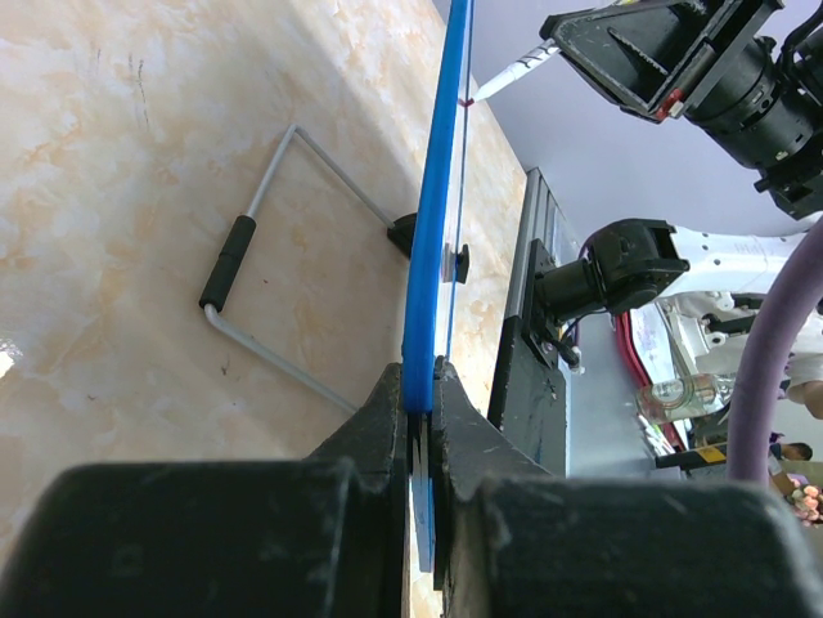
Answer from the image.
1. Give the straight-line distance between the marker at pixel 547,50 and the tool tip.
My estimate: 25.6 centimeters.
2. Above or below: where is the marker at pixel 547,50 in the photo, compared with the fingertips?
The marker at pixel 547,50 appears above the fingertips in the photo.
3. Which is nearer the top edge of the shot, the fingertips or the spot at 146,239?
The spot at 146,239 is nearer the top of the shot than the fingertips.
